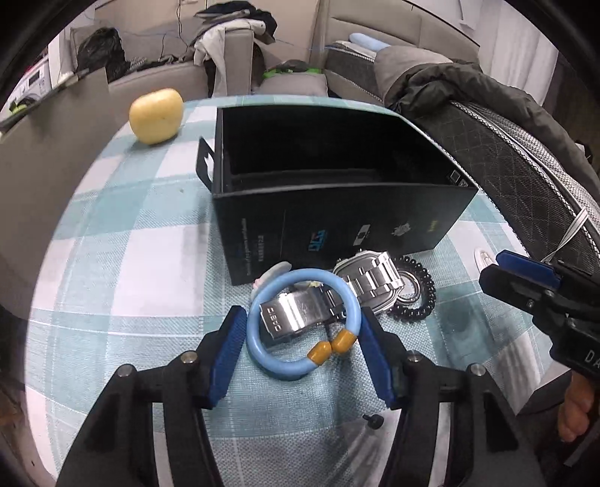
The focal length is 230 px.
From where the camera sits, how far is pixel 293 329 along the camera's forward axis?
4.19 inches

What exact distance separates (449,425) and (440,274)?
0.400 feet

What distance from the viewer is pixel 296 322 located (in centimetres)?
10.8

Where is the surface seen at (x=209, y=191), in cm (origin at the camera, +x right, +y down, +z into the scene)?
(-8.1, -5.7, 18.9)

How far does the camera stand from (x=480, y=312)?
0.492 ft

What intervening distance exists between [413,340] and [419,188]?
0.096 meters

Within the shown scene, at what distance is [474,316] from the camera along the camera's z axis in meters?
0.147

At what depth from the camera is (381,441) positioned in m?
0.093

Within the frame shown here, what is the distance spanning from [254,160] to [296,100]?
276mm

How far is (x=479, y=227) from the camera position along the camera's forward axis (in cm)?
21.9

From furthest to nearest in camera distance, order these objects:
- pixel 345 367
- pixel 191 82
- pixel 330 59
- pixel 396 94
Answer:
1. pixel 330 59
2. pixel 191 82
3. pixel 396 94
4. pixel 345 367

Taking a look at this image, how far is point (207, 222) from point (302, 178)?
0.098 m

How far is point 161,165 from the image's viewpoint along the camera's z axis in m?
0.209

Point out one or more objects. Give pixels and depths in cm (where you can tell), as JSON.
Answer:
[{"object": "light-blue bangle", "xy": [303, 325]}, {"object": "bench", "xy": [124, 270], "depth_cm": 13.4}, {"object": "black bead bracelet", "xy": [429, 294]}, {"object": "yellow apple", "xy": [155, 116], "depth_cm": 19.4}, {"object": "steel watch", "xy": [334, 298], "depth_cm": 11.9}]

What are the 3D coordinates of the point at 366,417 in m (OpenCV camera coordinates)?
(0.037, 0.090, 0.101)

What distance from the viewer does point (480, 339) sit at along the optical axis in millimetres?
135

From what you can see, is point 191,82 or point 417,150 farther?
point 191,82

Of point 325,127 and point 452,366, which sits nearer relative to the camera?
point 452,366
